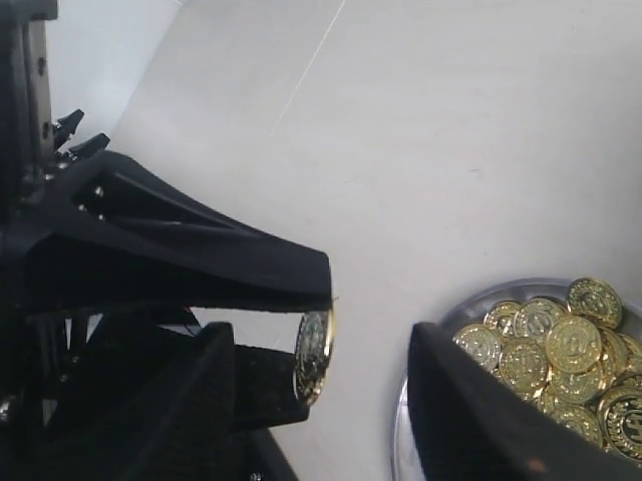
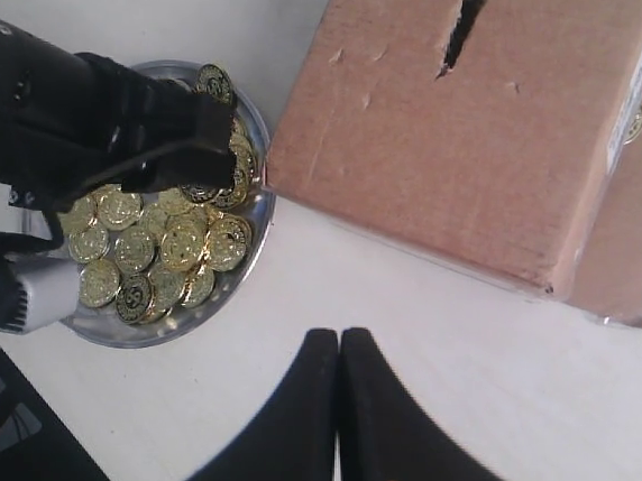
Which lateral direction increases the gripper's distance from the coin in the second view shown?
Right
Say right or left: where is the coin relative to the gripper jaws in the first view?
Right
